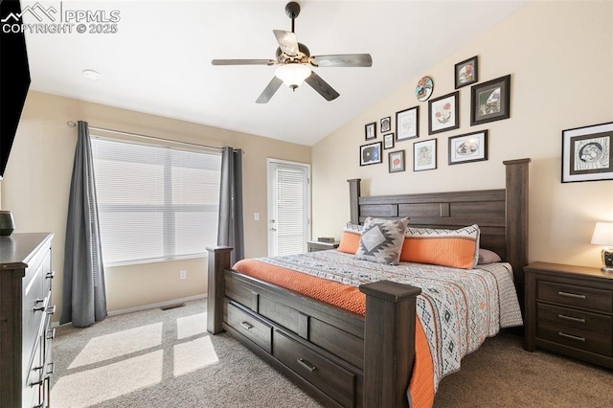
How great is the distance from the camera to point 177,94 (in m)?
3.30

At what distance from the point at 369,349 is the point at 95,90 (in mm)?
3648

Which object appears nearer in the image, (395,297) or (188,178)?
(395,297)

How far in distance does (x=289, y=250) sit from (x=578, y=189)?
379cm

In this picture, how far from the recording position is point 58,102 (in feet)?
9.89

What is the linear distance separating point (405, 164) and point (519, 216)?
4.79 feet

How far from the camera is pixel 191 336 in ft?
8.91

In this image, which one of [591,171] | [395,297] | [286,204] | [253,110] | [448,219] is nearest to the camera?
[395,297]

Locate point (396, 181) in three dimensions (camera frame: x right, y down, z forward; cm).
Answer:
(125, -31, 388)

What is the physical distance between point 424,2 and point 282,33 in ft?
5.14

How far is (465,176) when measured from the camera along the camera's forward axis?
126 inches

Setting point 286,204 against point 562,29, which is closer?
point 562,29

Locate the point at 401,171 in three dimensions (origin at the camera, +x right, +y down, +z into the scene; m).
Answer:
(1.30, -0.44, 3.81)

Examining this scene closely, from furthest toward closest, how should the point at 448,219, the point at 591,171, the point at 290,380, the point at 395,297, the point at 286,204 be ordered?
1. the point at 286,204
2. the point at 448,219
3. the point at 591,171
4. the point at 290,380
5. the point at 395,297

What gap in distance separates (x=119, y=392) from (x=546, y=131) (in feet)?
13.5

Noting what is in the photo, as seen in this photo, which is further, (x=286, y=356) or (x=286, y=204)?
(x=286, y=204)

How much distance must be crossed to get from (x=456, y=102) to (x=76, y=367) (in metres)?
4.44

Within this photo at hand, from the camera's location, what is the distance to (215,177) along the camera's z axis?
13.6ft

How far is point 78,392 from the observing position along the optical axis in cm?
190

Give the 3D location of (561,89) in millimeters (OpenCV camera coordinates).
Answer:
(2338, -1048, 2551)

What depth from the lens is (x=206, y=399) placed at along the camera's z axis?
1.80m

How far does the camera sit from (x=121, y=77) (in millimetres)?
2889

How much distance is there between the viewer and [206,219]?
4043 millimetres
